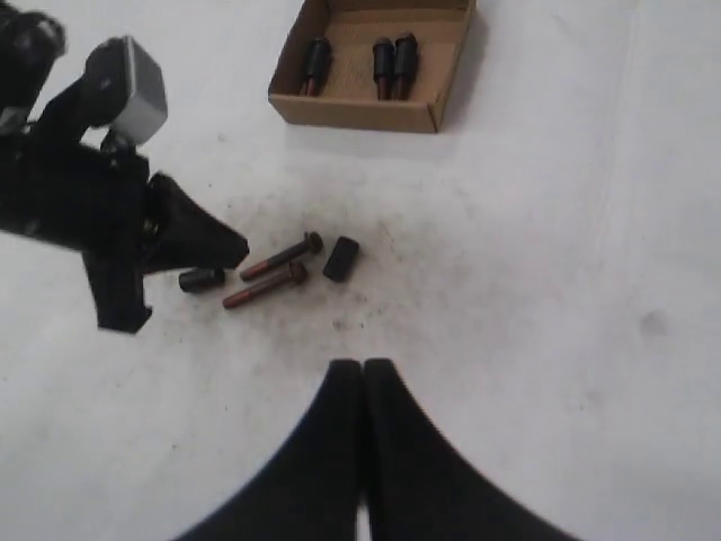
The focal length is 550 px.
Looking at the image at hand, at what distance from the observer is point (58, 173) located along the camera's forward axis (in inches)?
11.01

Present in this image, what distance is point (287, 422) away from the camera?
0.402 metres

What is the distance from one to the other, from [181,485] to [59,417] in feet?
0.440

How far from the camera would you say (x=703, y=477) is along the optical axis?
12.51 inches

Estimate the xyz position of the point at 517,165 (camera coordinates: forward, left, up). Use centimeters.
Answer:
(44.1, -12.5, 6.5)

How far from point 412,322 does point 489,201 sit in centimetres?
11.4

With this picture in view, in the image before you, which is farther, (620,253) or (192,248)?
(620,253)

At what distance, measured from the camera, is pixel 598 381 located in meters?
0.356

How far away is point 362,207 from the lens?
463 millimetres

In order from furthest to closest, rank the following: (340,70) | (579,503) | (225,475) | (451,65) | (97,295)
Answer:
(340,70)
(451,65)
(225,475)
(579,503)
(97,295)

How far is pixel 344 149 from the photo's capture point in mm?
496

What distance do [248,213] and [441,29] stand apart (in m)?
0.250

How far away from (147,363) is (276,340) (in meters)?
0.115

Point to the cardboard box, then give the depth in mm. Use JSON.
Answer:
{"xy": [352, 111], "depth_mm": 473}

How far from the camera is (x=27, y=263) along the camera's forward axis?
54.3cm

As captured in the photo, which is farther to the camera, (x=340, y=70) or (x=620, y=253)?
(x=340, y=70)

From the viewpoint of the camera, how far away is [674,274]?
1.217ft

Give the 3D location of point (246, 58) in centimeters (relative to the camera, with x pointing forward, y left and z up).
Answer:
(58.4, 12.1, 19.8)
